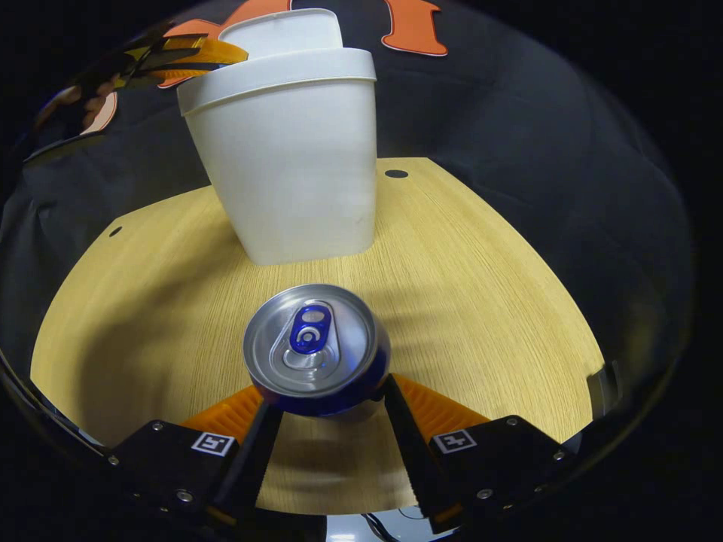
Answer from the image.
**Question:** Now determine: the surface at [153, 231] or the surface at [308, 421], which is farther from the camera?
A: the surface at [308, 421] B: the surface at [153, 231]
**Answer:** B

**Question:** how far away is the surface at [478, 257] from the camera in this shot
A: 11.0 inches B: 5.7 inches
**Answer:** A

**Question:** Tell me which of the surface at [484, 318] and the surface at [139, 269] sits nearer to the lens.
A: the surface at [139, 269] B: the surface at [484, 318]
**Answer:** B

